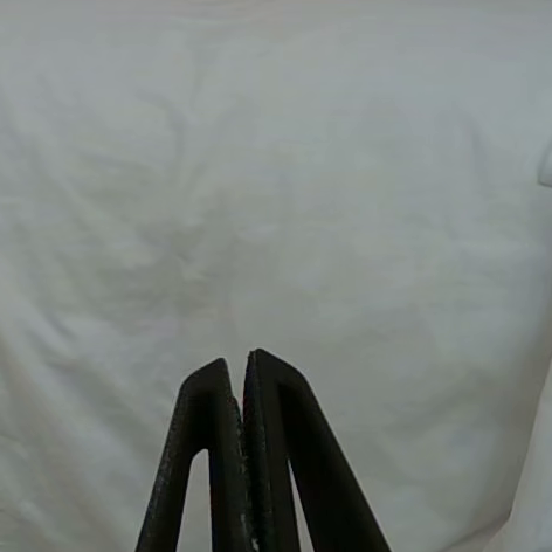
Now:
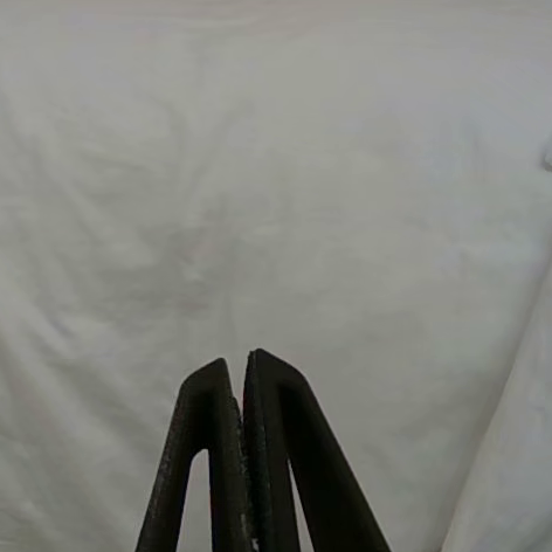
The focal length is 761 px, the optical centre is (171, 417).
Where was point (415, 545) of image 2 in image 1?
[418, 544]
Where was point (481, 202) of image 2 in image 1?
[481, 200]
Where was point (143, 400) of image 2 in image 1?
[142, 400]
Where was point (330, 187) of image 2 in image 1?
[330, 185]
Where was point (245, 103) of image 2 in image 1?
[244, 101]
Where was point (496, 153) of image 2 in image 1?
[496, 151]
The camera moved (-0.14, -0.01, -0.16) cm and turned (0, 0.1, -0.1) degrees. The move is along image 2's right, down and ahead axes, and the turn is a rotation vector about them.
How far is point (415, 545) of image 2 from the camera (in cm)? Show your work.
Same point in image 1: (418, 544)
Lens distortion: small
With the camera's turn undone = (418, 544) rotated by (0, -0.1, 0.1) degrees = (416, 544)
Disparity in x = 416 - 415 = 1 px, too small to triangulate
Estimated depth ≈ 48.9 cm
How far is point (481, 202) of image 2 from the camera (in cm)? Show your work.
Same point in image 1: (481, 200)
Lens distortion: small
With the camera's turn undone = (481, 200) rotated by (0, -0.1, 0.1) degrees = (480, 201)
Disparity in x = 480 - 481 = -1 px, too small to triangulate
Estimated depth ≈ 43.0 cm
